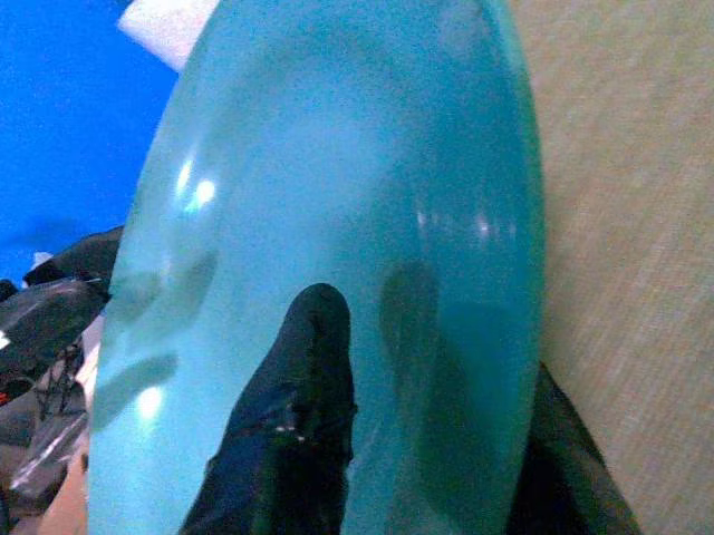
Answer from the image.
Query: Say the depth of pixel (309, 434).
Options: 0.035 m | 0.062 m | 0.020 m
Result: 0.062 m
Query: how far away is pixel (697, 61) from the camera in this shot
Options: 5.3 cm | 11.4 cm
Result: 11.4 cm
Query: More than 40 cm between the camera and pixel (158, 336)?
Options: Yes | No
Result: No
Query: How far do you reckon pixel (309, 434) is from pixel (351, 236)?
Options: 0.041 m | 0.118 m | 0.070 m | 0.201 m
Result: 0.070 m
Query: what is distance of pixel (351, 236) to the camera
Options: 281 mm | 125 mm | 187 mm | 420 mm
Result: 125 mm
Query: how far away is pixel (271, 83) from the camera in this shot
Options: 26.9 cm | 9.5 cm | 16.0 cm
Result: 16.0 cm
